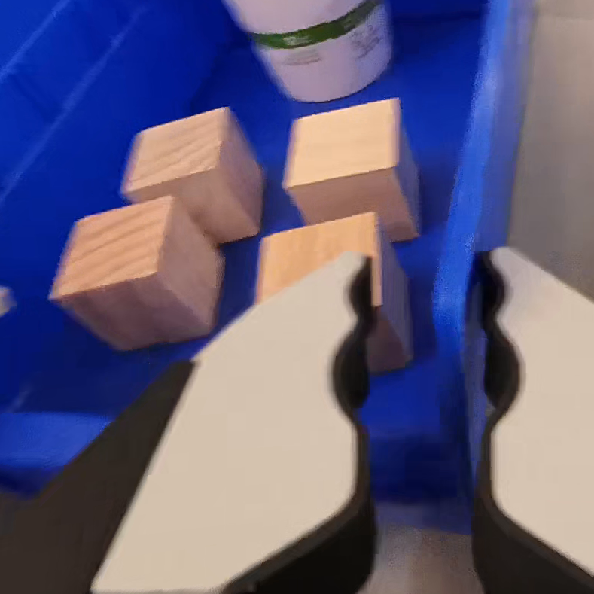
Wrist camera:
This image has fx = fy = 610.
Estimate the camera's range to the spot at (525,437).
3.0 inches
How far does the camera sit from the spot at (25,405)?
10.3 inches
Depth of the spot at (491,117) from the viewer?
4.9 inches
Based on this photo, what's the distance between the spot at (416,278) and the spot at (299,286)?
4.7 inches
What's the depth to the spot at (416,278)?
8.8 inches
